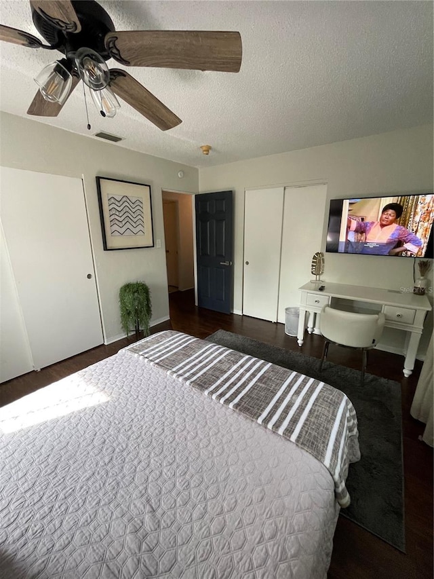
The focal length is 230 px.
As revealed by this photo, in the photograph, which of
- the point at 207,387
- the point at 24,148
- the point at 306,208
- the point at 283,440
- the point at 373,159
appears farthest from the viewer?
the point at 306,208

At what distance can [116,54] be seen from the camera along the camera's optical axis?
101 cm

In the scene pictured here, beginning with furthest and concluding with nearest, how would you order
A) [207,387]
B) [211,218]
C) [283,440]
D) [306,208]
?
[211,218] > [306,208] > [207,387] > [283,440]

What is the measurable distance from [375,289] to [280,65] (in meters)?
2.39

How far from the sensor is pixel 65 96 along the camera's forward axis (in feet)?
3.86

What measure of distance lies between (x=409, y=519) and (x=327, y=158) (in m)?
3.23

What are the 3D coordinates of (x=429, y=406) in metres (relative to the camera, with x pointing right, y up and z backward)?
(1.58, -0.87, -1.74)

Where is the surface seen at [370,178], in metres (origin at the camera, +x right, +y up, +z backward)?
(1.73, 1.24, -2.63)

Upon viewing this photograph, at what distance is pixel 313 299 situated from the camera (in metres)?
2.77

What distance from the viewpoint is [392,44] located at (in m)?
1.27

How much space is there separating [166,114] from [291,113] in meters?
1.18

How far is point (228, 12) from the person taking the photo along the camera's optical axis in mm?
1102

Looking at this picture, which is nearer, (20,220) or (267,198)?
(20,220)

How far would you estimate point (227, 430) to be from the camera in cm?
109

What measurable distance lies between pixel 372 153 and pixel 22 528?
3.70 metres

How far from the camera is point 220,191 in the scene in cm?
371

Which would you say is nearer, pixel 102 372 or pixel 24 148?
pixel 102 372

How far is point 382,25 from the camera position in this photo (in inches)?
45.4

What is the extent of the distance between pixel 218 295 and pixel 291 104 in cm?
282

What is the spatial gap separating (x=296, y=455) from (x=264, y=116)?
2.47 meters

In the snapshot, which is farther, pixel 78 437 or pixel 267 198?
pixel 267 198

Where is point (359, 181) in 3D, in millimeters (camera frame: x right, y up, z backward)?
(1646, 1243, -2697)

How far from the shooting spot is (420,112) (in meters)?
2.01
